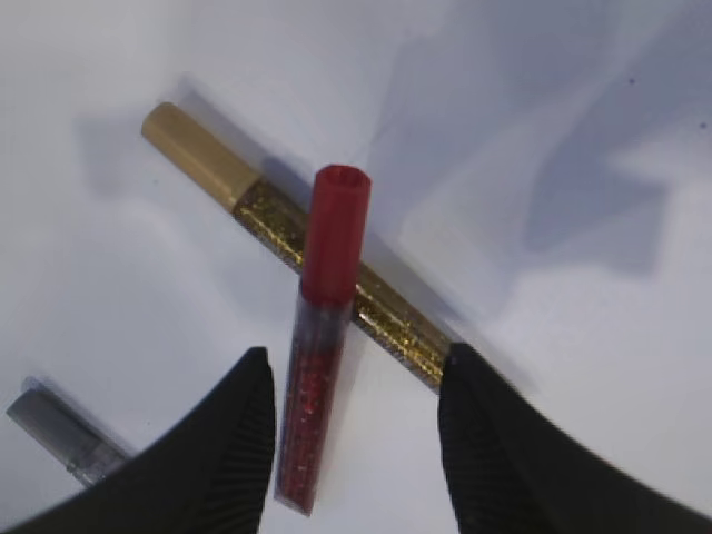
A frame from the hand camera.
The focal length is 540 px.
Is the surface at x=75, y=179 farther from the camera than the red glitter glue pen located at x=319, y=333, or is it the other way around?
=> the surface at x=75, y=179
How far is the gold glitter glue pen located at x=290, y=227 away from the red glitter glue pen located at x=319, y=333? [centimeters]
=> ~2.9 centimeters
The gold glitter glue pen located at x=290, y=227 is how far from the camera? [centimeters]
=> ~14.5 centimeters
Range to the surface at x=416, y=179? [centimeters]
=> ~14.2 centimeters
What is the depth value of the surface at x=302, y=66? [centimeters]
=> ~13.9 centimeters
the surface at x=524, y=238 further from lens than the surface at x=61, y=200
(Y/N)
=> N
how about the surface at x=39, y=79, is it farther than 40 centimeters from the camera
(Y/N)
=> N
